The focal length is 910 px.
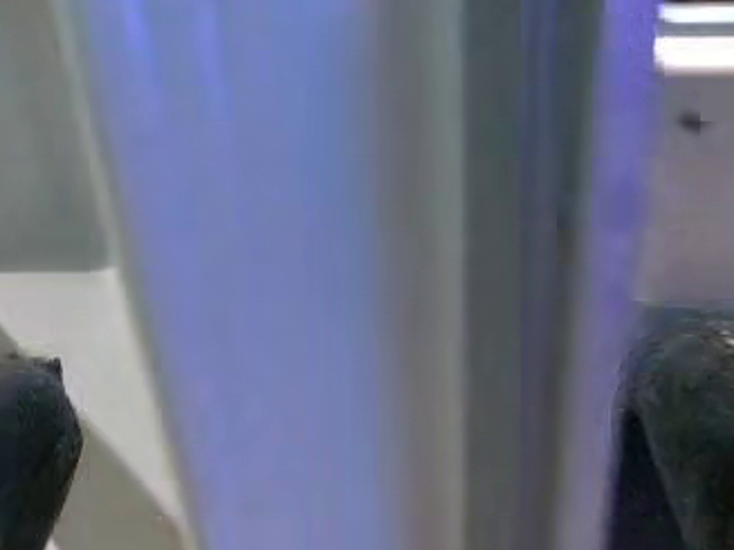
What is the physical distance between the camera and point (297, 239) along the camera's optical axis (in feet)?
0.625

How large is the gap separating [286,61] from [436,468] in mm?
114

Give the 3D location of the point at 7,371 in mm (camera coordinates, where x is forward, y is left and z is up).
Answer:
(88, 36, -10)

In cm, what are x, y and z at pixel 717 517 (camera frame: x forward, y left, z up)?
(8.6, -3.3, -2.3)

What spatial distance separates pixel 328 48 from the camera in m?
0.173

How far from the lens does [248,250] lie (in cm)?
18.9

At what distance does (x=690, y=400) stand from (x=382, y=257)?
0.368ft

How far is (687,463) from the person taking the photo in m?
0.092

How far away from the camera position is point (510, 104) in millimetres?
180

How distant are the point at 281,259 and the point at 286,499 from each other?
0.065 m

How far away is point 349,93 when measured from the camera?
179 millimetres

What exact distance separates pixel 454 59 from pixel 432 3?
0.012m

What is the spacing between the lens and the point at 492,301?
0.671 feet

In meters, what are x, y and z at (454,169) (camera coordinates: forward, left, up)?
(0.191, -0.018, 0.022)

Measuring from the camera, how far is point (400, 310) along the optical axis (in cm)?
20.8

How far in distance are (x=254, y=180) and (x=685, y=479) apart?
113 millimetres

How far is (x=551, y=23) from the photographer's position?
171mm
